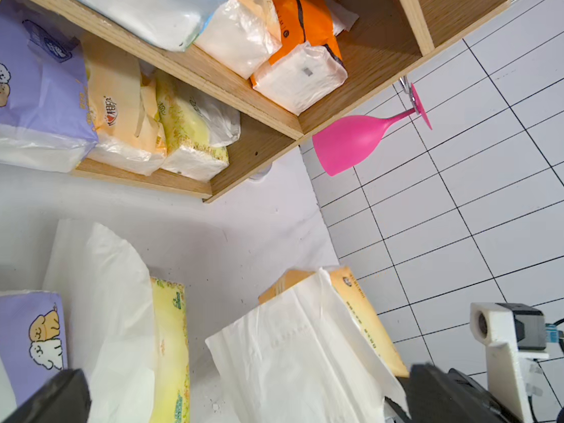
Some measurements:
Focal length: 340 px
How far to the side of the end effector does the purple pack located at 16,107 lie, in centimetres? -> left 15.7 centimetres
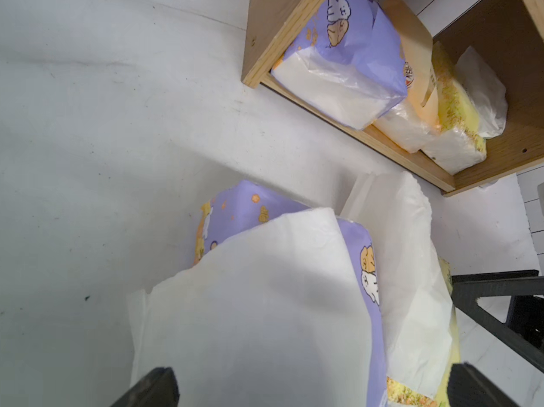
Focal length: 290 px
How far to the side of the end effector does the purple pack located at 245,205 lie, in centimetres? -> left 2.6 centimetres
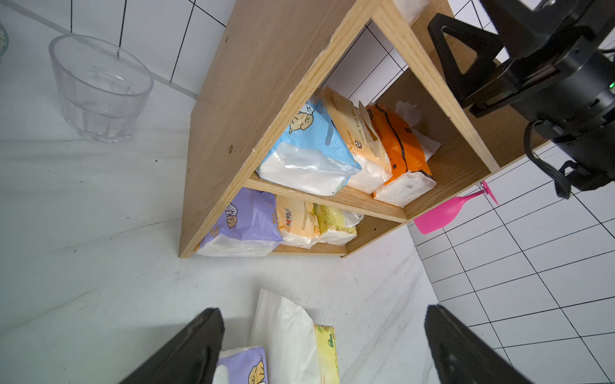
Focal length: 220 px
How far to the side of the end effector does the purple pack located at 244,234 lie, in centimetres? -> left 9.1 centimetres
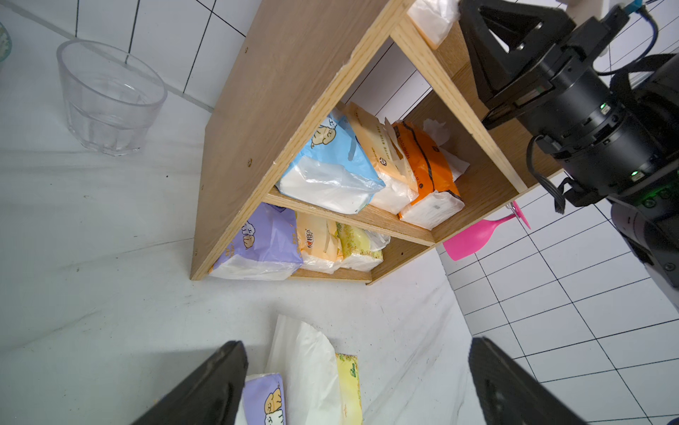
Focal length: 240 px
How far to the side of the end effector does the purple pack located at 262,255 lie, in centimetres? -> left 10.3 centimetres
